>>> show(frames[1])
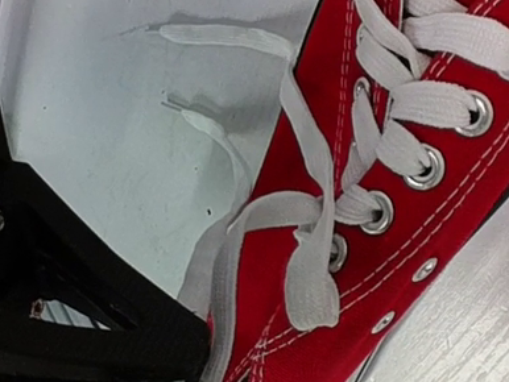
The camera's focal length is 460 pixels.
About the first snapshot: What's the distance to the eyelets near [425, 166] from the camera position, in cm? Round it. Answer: 10 cm
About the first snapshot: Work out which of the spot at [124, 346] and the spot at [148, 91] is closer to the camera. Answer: the spot at [124, 346]
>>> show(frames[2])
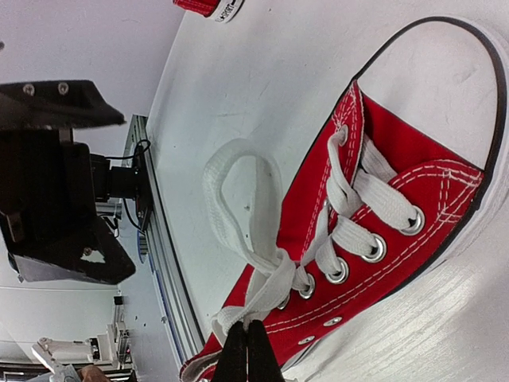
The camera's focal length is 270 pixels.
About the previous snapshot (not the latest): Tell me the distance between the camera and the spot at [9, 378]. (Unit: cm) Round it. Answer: 9 cm
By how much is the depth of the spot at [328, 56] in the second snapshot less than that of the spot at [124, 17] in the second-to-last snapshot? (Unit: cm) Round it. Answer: 11 cm
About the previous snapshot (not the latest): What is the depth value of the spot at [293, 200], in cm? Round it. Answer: 11 cm
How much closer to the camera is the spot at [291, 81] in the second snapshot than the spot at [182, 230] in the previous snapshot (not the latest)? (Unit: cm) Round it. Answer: 5 cm
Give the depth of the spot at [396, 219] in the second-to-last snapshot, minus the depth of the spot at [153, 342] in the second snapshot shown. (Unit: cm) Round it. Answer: -34 cm
